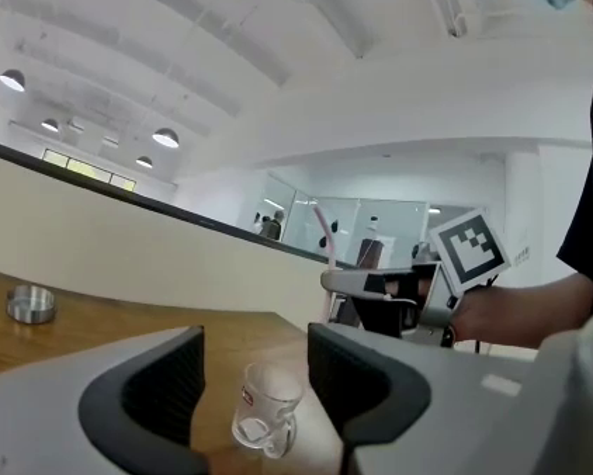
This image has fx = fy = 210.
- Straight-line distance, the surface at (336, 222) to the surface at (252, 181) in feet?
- 6.3 ft
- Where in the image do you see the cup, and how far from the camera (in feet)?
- (267, 409), 0.7 ft
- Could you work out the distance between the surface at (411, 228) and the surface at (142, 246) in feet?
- 12.6 ft
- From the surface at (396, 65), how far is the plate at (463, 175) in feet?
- I can't tell, because I don't see any plate.
